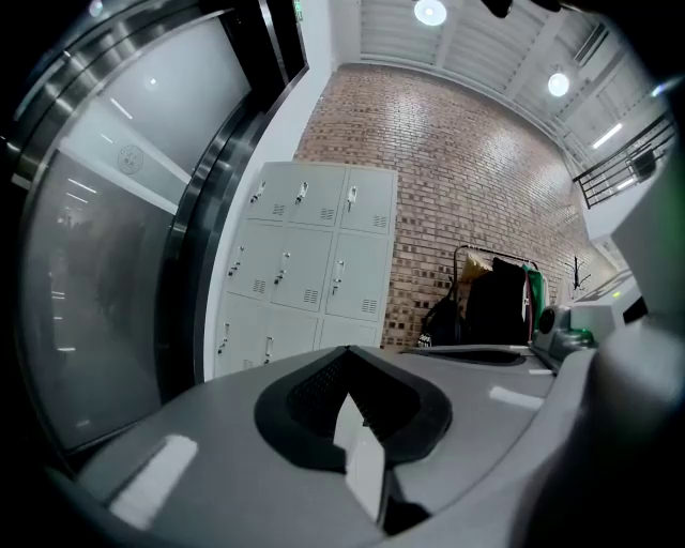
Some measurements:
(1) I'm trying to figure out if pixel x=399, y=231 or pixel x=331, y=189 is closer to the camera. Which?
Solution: I'd say pixel x=331, y=189.
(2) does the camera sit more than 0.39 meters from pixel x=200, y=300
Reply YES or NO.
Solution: YES
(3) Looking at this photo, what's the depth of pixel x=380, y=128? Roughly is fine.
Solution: About 1.43 meters.
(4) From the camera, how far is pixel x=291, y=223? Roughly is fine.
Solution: I'd estimate 0.84 meters.
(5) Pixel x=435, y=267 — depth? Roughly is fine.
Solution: I'd estimate 1.19 meters.
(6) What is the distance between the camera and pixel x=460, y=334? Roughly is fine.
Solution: Somewhere near 0.78 meters.
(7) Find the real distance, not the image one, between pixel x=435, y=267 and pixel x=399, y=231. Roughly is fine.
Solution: Just about 0.40 meters.
